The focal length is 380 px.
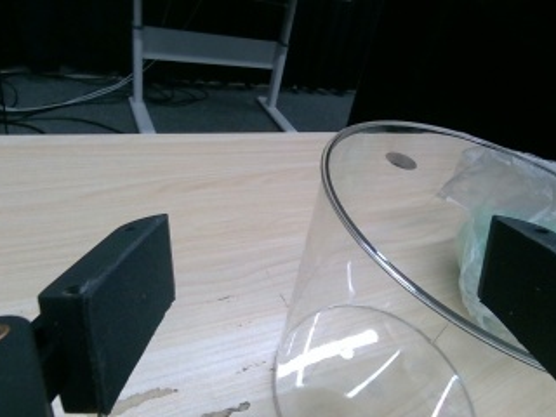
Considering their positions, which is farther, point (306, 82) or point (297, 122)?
point (306, 82)

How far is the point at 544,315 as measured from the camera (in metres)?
0.07

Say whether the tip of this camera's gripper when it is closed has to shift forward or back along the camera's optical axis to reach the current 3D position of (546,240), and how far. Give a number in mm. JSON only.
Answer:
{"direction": "back", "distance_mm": 35}

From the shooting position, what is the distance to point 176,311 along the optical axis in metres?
0.27

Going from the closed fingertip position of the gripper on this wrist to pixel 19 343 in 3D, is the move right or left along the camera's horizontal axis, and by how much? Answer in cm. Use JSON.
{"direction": "left", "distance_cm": 5.2}

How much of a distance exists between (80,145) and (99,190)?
0.280 feet

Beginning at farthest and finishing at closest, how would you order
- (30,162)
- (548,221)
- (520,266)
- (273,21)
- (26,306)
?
(273,21) > (30,162) > (26,306) > (548,221) > (520,266)

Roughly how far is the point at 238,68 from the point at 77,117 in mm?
1058

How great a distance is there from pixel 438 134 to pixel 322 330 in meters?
0.13

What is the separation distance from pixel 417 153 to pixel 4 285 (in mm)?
283

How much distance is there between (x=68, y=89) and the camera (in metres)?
1.98

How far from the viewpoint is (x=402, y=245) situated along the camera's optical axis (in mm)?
224

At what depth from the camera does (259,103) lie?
2354 mm

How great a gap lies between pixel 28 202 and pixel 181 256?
141 mm

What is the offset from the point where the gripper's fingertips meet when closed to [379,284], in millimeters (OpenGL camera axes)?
(18, -17, -7)

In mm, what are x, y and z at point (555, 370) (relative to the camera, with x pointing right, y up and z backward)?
(55, -32, -72)

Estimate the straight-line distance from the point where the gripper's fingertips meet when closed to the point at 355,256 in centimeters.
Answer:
2.0

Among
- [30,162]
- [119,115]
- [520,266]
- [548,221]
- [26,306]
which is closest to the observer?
[520,266]

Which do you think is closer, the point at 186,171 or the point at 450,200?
the point at 450,200

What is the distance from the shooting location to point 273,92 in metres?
2.22

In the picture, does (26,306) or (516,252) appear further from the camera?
(26,306)

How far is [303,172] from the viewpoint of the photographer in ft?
1.52

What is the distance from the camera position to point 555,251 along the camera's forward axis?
0.242 feet

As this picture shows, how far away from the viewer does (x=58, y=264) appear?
0.936 ft

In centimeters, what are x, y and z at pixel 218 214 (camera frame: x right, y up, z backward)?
(-5.8, -0.6, -36.8)

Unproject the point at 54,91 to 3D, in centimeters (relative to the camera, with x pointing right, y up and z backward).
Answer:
(-112.3, 59.1, -193.7)

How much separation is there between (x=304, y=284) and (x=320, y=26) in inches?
101.69
